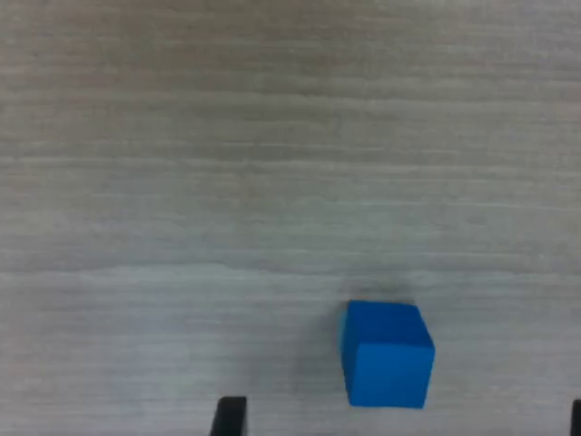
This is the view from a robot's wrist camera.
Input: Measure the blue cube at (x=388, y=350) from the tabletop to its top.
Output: roughly 1.0 inches
